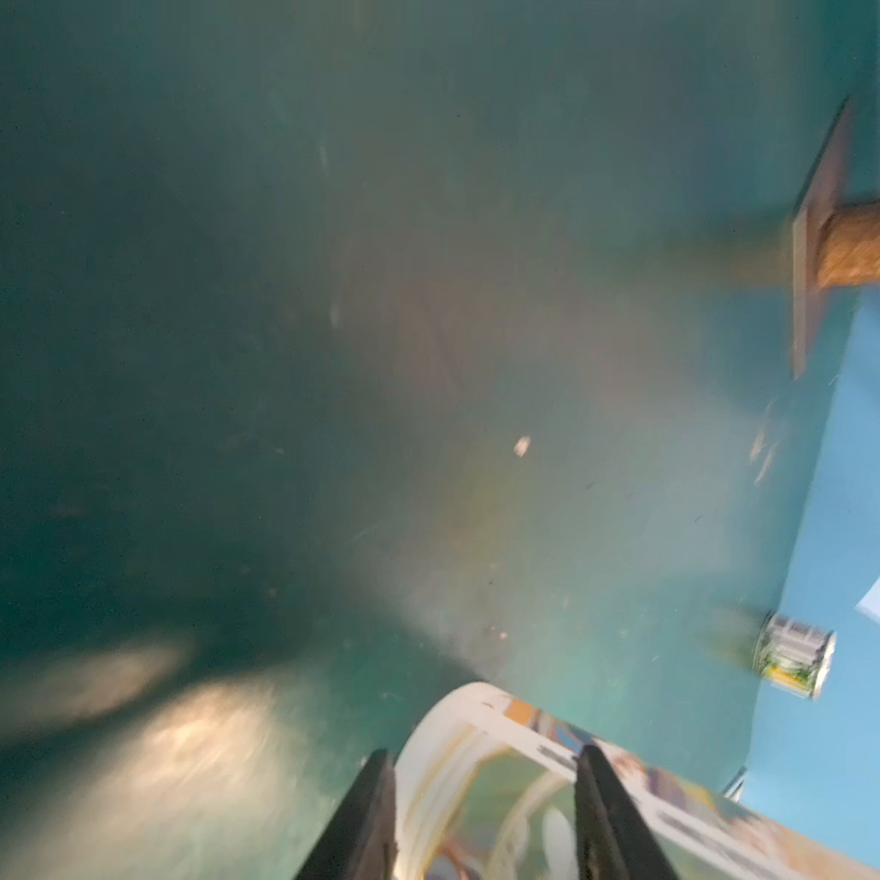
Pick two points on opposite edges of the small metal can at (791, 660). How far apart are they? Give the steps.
Actual size ≈ 6.8 cm
Edges: (782, 688), (803, 624)
Apparent size = √((803 − 782)² + (688 − 624)²) = 67 px
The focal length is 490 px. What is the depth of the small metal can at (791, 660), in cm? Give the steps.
Depth = focal length × actual size ÷ apparent size = 490 × 6.8 ÷ 67 = 49.7 cm
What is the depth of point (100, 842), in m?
0.088
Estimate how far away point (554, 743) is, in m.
0.143
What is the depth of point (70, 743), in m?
0.082
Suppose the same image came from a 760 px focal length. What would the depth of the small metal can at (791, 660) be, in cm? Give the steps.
Depth = focal length × actual size ÷ apparent size = 760 × 6.8 ÷ 67 = 77.1 cm
